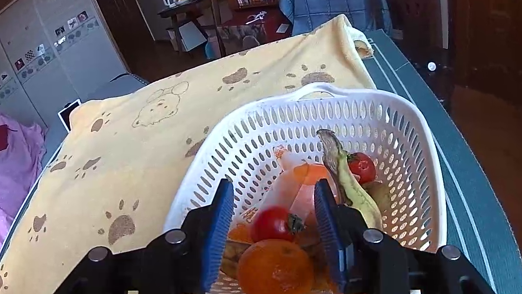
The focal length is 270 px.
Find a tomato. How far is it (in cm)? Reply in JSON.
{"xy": [273, 222], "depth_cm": 14.9}
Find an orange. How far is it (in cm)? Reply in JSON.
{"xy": [275, 272], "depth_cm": 11.0}
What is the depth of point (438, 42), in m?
1.079
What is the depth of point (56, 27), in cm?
252.9
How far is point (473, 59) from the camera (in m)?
1.092
